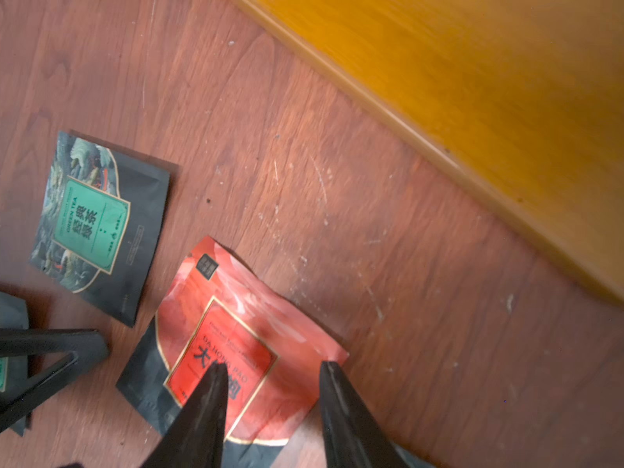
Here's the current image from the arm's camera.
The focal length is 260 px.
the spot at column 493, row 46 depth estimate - 0.092 m.
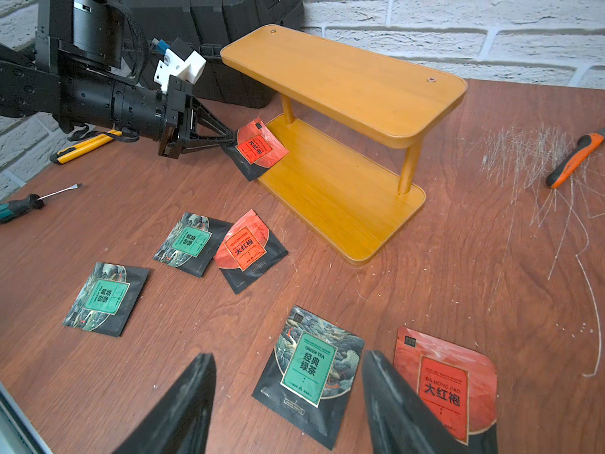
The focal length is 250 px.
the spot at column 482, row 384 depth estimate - 0.231 m.
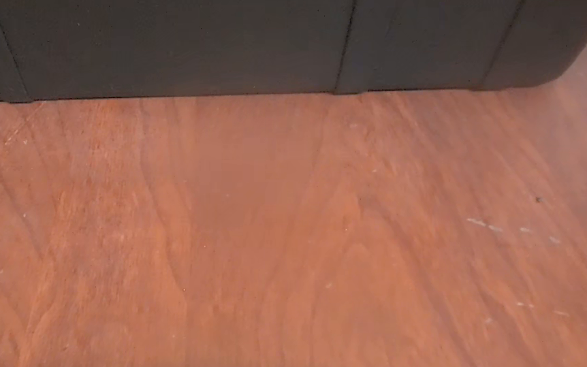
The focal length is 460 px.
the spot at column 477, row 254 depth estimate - 0.216 m.
